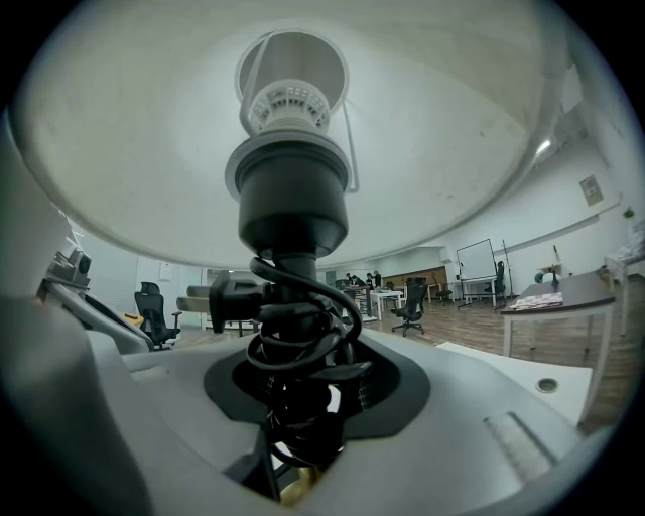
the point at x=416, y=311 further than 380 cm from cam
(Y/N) N
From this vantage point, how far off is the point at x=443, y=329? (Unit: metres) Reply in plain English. Looking through the camera, the point at x=443, y=329 is about 2.215 m away.
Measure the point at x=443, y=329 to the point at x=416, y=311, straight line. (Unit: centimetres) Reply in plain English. The direct distance between the point at x=443, y=329 and the point at x=416, y=311 works out to 69.3 cm.
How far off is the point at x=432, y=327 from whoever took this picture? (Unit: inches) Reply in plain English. The estimated depth of the point at x=432, y=327 from the camera is 97.2 in.
